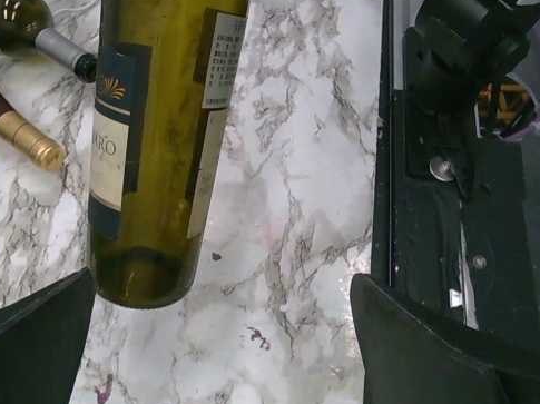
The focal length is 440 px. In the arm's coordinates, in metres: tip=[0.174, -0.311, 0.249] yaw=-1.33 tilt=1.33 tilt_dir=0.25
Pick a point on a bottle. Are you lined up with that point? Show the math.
Bottle: pixel (174, 11)
Spot straight below the gripper: (242, 377)
Error right in the picture ≈ -0.023 m
Error up in the picture ≈ 0.124 m
Picture right, in the arm's axes = (cos(yaw), sin(yaw)) = (cos(-1.33), sin(-1.33)) = (0.238, -0.971)
Picture up, in the arm's axes = (-sin(yaw), cos(yaw)) = (0.971, 0.238)
Move = error right · picture right + error up · picture up = -0.023 · (0.238, -0.971) + 0.124 · (0.971, 0.238) = (0.115, 0.052) m
Goal = tip + move = (0.174, -0.311) + (0.115, 0.052) = (0.289, -0.259) m
Length of the move = √(0.115² + 0.052²) = 0.126 m
Lined up (within 0.02 m)? 0.126 ≥ 0.02, so no
